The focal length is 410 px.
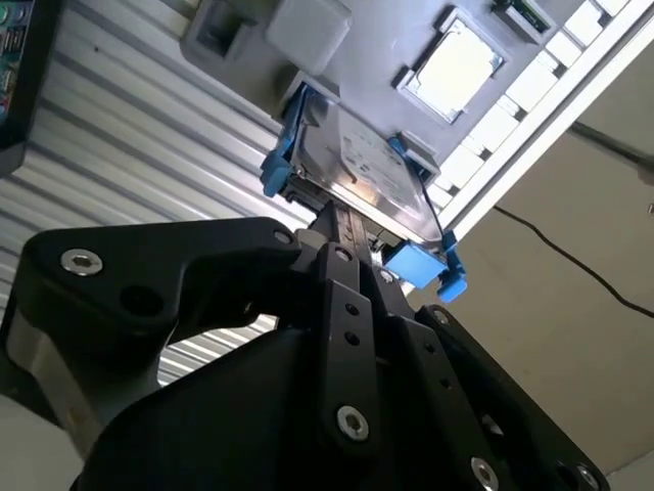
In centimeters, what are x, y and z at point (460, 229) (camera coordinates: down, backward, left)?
(-1.3, -37.9, -12.7)

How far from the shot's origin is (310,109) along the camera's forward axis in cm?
24.7

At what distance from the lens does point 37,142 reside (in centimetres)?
33.3

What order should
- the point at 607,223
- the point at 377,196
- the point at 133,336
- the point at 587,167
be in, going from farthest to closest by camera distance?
1. the point at 607,223
2. the point at 587,167
3. the point at 377,196
4. the point at 133,336

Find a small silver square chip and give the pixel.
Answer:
(449, 68)

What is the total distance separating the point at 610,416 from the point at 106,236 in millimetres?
2500

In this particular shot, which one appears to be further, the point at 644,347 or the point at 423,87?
the point at 644,347

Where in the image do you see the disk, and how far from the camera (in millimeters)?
[359, 164], 227 millimeters

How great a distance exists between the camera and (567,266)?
1.42 meters

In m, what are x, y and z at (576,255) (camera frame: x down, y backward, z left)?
(0.040, -1.389, -0.872)

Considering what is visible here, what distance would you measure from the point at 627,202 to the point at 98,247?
1573 mm

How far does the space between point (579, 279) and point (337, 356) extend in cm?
165.7

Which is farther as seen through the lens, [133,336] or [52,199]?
[52,199]

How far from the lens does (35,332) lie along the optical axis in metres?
0.07

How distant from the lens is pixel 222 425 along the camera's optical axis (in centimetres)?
6.3

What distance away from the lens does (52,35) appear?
0.948ft

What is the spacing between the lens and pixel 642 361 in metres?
1.72

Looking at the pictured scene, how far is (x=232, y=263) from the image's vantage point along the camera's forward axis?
96 millimetres

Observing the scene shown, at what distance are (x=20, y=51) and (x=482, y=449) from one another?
0.36 metres
